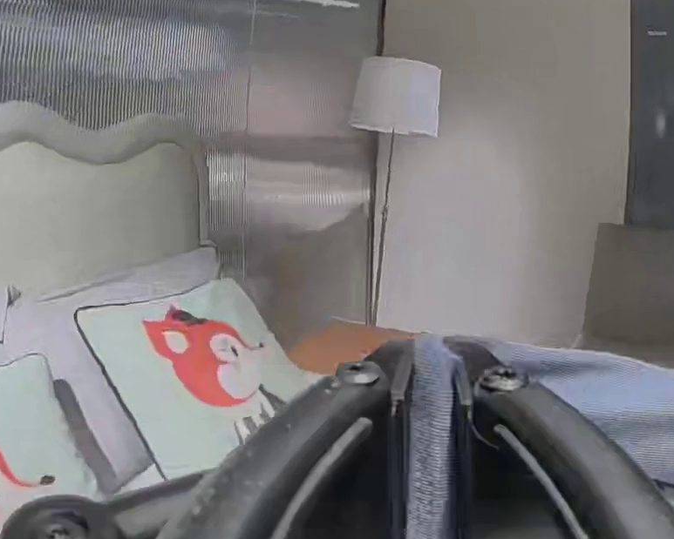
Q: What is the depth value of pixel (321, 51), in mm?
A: 2000
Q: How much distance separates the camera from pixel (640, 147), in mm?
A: 2117
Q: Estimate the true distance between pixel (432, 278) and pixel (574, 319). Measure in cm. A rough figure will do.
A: 81
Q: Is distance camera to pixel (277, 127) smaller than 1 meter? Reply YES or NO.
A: NO
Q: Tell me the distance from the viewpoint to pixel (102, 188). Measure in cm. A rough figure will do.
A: 107
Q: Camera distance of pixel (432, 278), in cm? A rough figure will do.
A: 273
